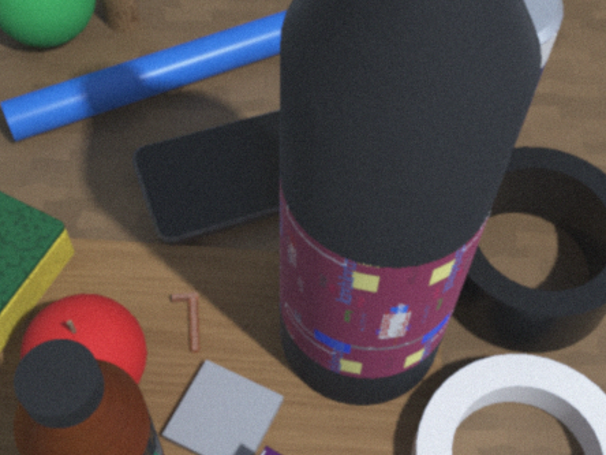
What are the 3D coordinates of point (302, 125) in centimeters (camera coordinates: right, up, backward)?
(0.0, 3.4, -31.2)

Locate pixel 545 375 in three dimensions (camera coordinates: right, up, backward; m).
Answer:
(0.125, -0.076, -0.478)

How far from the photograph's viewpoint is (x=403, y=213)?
0.325 metres

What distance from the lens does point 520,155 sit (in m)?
0.518

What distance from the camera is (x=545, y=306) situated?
0.471m

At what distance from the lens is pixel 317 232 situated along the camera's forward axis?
0.359 metres

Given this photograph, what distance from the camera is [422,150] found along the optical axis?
0.292 meters

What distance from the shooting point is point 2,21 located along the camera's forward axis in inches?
22.65

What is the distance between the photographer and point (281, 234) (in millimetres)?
405

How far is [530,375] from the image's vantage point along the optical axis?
47.8cm

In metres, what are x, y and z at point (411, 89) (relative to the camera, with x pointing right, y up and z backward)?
(0.033, 0.041, -0.282)

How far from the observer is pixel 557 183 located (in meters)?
0.523
